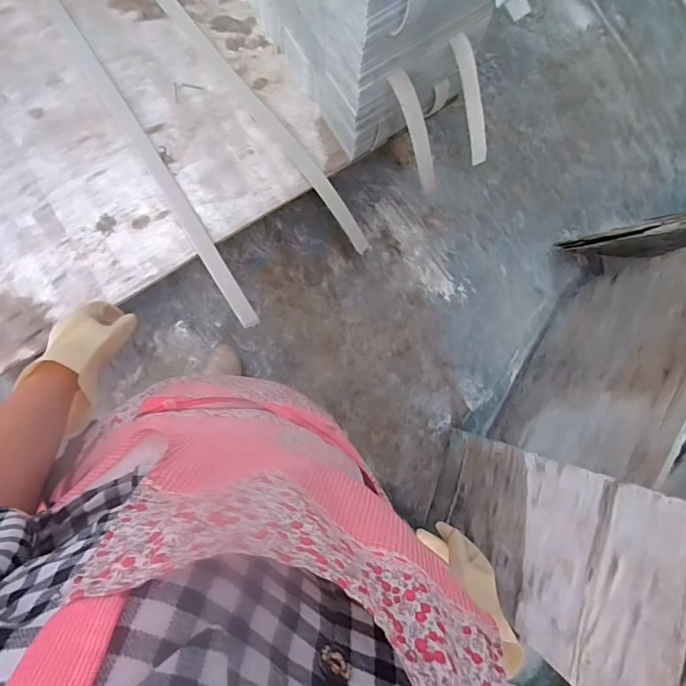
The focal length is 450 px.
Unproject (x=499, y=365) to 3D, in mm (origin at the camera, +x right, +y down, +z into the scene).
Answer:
(445, 65, 1290)

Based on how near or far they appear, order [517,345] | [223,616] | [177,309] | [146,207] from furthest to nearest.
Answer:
1. [517,345]
2. [177,309]
3. [146,207]
4. [223,616]

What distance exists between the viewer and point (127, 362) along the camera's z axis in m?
1.14

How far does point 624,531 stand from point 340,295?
817 mm

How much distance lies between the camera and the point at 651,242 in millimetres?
1193

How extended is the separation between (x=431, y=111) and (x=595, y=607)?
0.97 meters

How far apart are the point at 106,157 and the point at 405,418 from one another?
0.93 m

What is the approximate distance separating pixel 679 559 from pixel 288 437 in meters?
0.55

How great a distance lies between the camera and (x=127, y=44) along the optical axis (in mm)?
954

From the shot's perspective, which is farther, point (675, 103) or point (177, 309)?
point (675, 103)

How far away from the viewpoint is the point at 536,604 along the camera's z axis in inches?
30.87

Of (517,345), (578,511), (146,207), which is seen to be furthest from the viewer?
(517,345)

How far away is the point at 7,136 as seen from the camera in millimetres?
896

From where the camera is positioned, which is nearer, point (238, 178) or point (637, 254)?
point (238, 178)

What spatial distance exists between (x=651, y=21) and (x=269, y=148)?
4.465 ft

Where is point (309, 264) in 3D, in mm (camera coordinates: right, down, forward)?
(-90, -211, 1225)

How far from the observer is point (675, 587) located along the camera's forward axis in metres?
0.57

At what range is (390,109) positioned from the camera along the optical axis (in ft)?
2.98

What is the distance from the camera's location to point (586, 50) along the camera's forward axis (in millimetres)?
1364

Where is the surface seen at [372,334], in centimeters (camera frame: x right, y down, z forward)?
(8.0, -2.3, 124.2)

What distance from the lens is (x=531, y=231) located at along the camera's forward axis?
132.3 centimetres

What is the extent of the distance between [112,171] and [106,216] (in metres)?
0.09

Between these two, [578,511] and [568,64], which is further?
[568,64]
